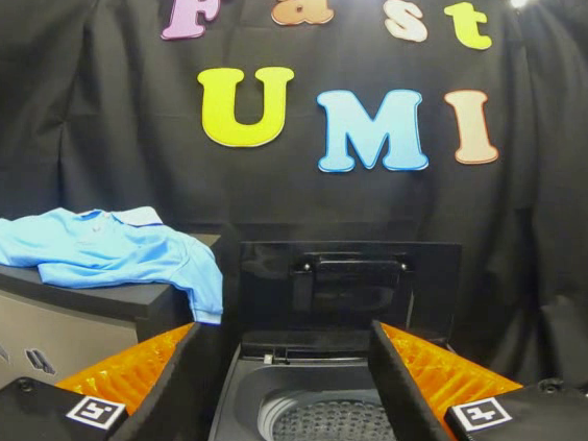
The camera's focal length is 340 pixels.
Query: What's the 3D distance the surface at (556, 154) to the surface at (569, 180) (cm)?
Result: 11 centimeters
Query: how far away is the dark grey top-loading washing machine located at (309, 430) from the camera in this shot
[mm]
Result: 436 millimeters
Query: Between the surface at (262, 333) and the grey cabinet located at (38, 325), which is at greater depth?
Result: the surface at (262, 333)
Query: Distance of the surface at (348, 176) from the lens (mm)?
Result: 1062 millimeters
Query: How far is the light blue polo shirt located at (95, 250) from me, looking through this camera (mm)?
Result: 348 millimeters
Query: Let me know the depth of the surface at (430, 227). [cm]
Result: 105 centimeters
